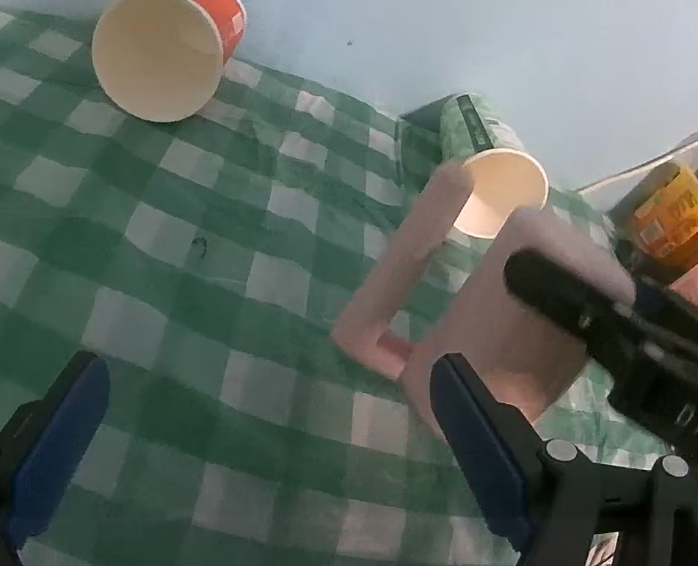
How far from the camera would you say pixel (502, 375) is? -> Approx. 0.173m.
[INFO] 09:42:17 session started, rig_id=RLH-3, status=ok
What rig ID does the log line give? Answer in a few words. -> RLH-3
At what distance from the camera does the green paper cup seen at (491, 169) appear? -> Approx. 0.373m.
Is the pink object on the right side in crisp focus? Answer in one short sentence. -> No, it looks somewhat blurred.
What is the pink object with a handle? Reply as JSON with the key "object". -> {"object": "mug"}
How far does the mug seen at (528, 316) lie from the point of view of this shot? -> Approx. 0.162m.
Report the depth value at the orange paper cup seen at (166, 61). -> Approx. 0.236m.
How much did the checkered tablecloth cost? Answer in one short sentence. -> I can't tell the tablecloth's price from the photo.
